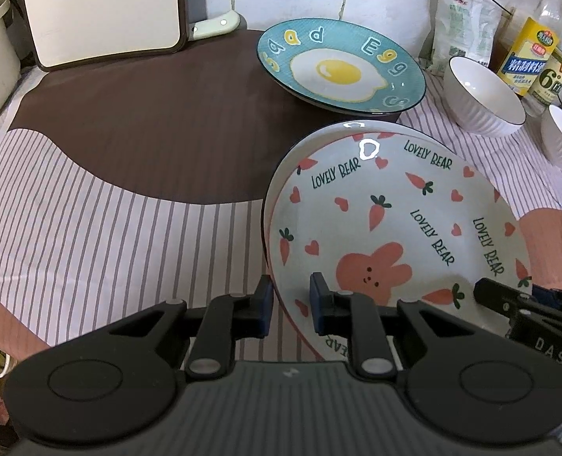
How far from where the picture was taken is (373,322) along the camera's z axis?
8.1 cm

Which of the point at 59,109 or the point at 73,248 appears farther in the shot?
the point at 59,109

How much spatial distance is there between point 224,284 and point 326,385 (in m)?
0.15

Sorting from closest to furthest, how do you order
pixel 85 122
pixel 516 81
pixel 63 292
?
pixel 63 292 → pixel 85 122 → pixel 516 81

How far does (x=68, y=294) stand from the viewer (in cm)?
18.6

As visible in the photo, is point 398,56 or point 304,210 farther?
point 398,56

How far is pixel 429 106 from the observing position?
30.5 cm

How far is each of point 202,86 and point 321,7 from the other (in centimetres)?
20.6

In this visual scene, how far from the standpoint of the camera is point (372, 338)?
0.07 meters

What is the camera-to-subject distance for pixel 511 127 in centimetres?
23.7

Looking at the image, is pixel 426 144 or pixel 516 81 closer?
pixel 426 144

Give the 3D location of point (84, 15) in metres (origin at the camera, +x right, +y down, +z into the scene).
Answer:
(-0.271, -0.282, 0.248)

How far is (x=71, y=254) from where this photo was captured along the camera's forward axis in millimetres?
200

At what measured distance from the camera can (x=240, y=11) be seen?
0.33m

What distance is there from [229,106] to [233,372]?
27.0 cm

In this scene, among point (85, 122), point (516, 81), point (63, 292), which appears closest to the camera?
point (63, 292)

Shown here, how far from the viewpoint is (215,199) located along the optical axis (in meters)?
0.23

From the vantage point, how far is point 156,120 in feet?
0.87

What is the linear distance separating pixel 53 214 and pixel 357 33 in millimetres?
423

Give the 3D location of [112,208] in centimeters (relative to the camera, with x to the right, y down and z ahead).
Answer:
(-14.4, -1.5, 22.1)

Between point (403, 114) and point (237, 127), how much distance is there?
0.601 feet

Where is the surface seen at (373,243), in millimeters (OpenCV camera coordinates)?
(62, 11, 190)

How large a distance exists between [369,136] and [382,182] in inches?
1.44
